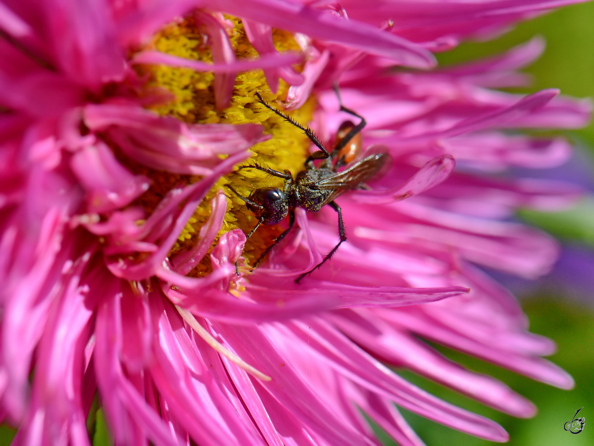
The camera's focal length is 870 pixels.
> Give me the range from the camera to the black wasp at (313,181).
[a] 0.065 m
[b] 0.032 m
[a] 0.065 m
